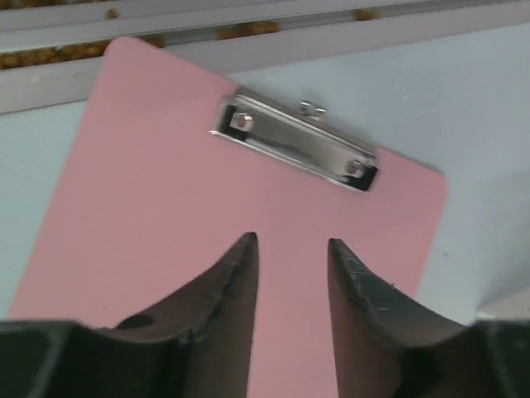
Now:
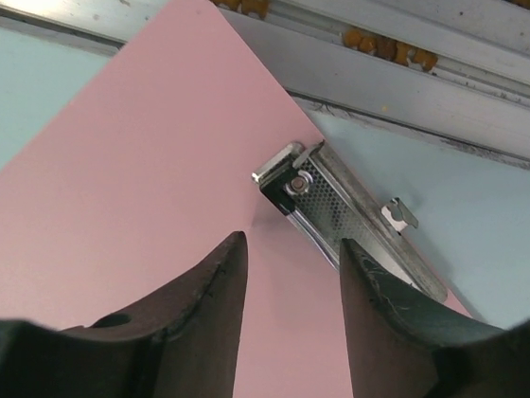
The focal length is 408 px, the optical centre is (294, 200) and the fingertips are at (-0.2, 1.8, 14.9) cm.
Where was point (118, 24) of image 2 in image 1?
[78, 89]
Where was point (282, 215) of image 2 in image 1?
[241, 143]
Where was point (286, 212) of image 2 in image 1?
[242, 139]
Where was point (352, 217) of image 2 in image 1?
[287, 127]
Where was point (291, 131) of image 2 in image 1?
[219, 91]
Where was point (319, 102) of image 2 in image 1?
[227, 70]
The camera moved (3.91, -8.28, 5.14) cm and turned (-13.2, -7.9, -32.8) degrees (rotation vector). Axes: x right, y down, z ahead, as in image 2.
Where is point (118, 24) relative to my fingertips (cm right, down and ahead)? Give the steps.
Same point in image 1: (78, 89)
Lens distortion: small
Corrected for the turn = (78, 89) rotated by (13.2, 7.9, 32.8) degrees = (247, -103)
Shift in x = 247 - 118 = 129 px
Pixels from centre = 247 - 294 = -47 px
Depth = (focal length × move right - pixels from centre × move ahead) / shift = (408 × 3.91 - (-47) × 5.14) / 129 = (1595.28 - (-241.58)) / 129 = 1836.86 / 129 = 14.2 cm
Right of the camera = (x - centre x) × depth / focal length = (118 - 294) × 14.2 / 408 = -6.1 cm
Down from the camera = (y - centre y) × depth / focal length = (24 - 200) × 14.2 / 408 = -6.1 cm
From the fingertips = (right, down, depth) - fingertips = (-6.1, -6.1, 14.2) - (-0.2, 1.8, 14.9) = (-5.9, -7.9, -0.7) cm
Between the fingers? no
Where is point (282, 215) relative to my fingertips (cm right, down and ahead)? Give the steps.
Same point in image 1: (241, 143)
Lens distortion: small
Corrected for the turn = (241, 143) rotated by (13.2, 7.9, 32.8) degrees = (362, 42)
Shift in y = 42 - 215 = -173 px
Pixels from centre = 42 - 200 = -158 px
Depth = (focal length × move down - pixels from centre × move ahead) / shift = (408 × (-8.28) - (-158) × 5.14) / (-173) = (-3378.24 - (-812.12)) / (-173) = -2566.12 / (-173) = 14.8 cm
Right of the camera = (x - centre x) × depth / focal length = (282 - 294) × 14.8 / 408 = -0.4 cm
Down from the camera = (y - centre y) × depth / focal length = (215 - 200) × 14.8 / 408 = 0.5 cm
From the fingertips = (right, down, depth) - fingertips = (-0.4, 0.5, 14.8) - (-0.2, 1.8, 14.9) = (-0.2, -1.3, -0.1) cm
Between the fingers? maybe
